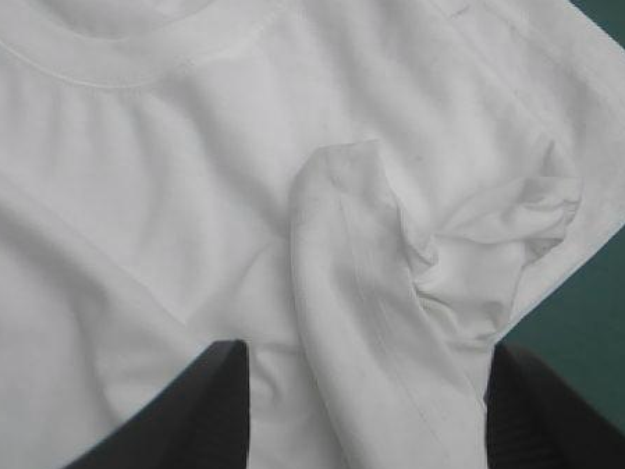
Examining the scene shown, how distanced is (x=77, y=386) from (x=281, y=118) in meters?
0.130

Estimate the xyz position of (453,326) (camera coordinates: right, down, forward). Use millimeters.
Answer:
(53, 35, 258)

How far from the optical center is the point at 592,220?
273mm

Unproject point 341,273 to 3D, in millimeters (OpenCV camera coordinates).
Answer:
(12, 15, 270)

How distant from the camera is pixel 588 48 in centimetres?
28.3

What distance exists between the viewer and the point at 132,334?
0.273m

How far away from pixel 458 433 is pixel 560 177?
108 mm

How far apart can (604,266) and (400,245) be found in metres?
0.084

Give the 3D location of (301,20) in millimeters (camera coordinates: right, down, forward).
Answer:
(-5, -91, 290)

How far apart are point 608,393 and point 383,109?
0.472 feet

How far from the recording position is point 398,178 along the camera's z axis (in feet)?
0.911

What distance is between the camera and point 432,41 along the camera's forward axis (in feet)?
0.938

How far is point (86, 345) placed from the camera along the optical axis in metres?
0.273

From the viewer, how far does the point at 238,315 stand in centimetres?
27.3

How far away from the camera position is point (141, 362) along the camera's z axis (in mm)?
271

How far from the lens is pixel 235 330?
27.2 centimetres

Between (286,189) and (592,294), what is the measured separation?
0.426 feet
